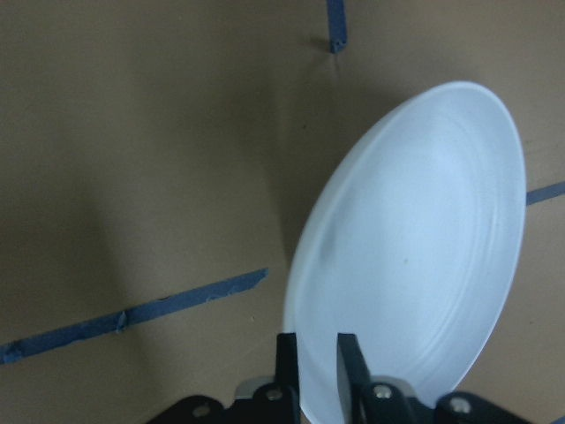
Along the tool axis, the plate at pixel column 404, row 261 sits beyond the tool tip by 87 mm.
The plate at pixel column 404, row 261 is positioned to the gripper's right.
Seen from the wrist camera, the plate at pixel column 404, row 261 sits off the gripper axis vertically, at 20 mm up.
